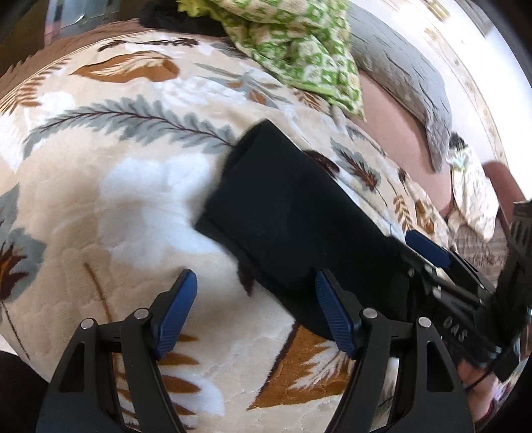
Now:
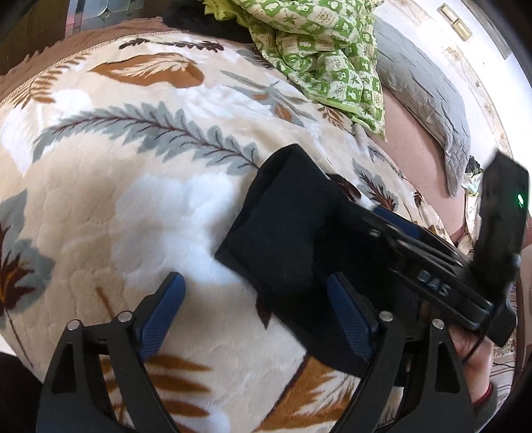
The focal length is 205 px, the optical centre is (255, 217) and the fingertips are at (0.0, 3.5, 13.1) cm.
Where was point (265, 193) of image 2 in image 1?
[235, 167]
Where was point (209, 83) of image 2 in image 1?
[185, 76]
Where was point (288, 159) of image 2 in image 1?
[258, 133]
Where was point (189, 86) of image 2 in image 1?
[165, 79]
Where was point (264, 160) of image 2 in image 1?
[238, 139]
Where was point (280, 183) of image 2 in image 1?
[251, 154]
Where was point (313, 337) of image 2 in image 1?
[300, 305]
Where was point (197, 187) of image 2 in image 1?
[175, 166]
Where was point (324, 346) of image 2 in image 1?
[313, 316]
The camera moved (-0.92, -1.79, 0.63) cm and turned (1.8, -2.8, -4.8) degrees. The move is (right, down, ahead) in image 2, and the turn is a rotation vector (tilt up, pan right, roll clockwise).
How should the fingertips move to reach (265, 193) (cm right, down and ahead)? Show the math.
Same point in image 1: (235, 167)
Lens distortion: too large to triangulate
Estimated depth ~ 13.5 cm
Right of the camera = (x - centre x) * depth / focal length = (265 - 255) * 13.5 / 205 = 0.7 cm
Down from the camera = (y - centre y) * depth / focal length = (193 - 217) * 13.5 / 205 = -1.6 cm
From the fingertips = (right, down, depth) - fingertips = (0.7, -1.6, 13.5) - (0.0, 3.5, 13.1) = (0.7, -5.1, 0.4) cm
Between the fingers? no
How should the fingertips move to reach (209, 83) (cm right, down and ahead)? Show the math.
Same point in image 1: (185, 76)
Lens distortion: too large to triangulate
Estimated depth ~ 21.8 cm
Right of the camera ~ -5.9 cm
Down from the camera ~ -17.1 cm
From the fingertips = (right, down, depth) - fingertips = (-5.9, -17.1, 21.8) - (0.0, 3.5, 13.1) = (-5.9, -20.6, 8.7) cm
Between the fingers? no
